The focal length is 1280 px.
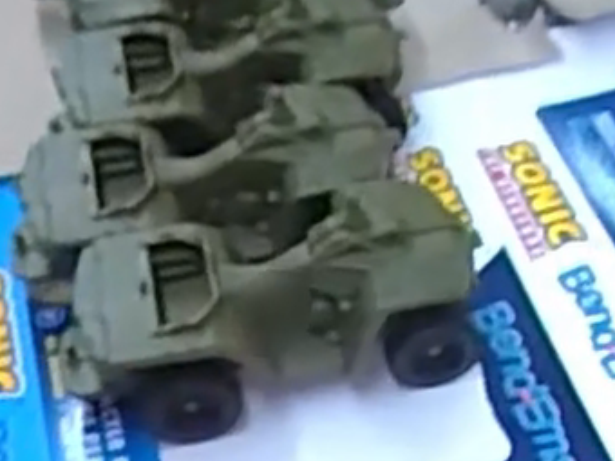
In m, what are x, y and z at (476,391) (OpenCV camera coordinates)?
(0.079, 0.076, 0.599)

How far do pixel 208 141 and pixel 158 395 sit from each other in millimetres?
144

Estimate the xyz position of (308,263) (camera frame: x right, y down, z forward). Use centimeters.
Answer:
(0.0, 1.5, 57.9)

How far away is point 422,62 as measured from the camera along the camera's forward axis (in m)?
0.76

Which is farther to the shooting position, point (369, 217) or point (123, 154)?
point (123, 154)

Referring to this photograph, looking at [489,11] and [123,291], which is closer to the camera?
[123,291]

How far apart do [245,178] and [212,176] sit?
0.02 meters

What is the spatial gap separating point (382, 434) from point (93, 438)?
0.14 meters

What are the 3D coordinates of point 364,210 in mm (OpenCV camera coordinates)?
(25, -9, 574)

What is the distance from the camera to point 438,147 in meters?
0.72

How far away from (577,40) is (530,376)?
0.837 feet

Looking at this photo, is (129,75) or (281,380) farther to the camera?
(129,75)

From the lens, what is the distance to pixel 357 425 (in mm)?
603

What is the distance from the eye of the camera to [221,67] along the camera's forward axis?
0.70 m

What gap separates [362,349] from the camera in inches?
23.47

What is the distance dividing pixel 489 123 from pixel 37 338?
278 mm

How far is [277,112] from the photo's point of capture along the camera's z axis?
629mm

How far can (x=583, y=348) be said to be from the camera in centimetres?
61.1

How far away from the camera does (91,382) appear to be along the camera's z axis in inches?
23.28

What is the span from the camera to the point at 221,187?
2.109 feet

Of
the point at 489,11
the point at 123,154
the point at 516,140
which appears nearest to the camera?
the point at 123,154

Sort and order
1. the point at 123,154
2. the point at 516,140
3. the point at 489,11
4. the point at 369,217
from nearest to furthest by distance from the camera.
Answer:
the point at 369,217, the point at 123,154, the point at 516,140, the point at 489,11

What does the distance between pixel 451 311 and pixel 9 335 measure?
0.22 meters
